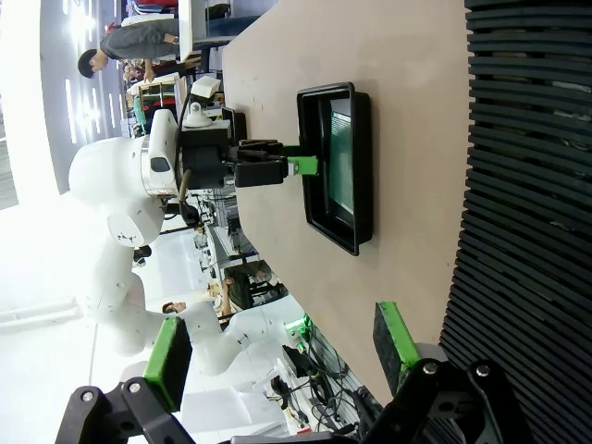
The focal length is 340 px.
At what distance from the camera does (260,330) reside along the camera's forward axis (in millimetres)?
1016

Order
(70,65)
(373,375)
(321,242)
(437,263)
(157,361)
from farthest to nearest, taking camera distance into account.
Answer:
1. (70,65)
2. (321,242)
3. (373,375)
4. (437,263)
5. (157,361)

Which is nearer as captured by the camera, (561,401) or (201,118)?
(561,401)

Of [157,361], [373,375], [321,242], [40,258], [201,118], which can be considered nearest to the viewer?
[157,361]

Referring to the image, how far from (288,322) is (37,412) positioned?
354.6cm

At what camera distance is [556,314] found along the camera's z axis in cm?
16.1

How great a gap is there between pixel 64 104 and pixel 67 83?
429mm

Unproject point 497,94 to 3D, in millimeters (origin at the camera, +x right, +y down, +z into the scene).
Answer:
(126, -84, 173)

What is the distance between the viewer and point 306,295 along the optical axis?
64.9cm

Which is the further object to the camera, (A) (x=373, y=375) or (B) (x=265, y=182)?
(A) (x=373, y=375)

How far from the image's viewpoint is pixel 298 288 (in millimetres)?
689

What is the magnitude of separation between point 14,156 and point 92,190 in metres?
4.085

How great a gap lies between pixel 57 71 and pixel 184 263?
340.8 cm

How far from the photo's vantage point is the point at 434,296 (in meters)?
0.305

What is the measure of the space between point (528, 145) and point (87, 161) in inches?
18.24

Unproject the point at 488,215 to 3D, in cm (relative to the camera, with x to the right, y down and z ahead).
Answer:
(13.1, -0.9, 20.4)

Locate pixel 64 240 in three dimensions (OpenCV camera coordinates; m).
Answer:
(-2.991, 0.148, 3.578)

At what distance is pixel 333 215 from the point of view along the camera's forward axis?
0.471 m

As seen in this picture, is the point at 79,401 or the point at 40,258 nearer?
the point at 79,401

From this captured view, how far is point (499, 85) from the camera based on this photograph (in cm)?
16.9

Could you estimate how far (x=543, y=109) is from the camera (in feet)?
0.499

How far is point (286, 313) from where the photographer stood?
1065 mm

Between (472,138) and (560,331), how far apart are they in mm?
143
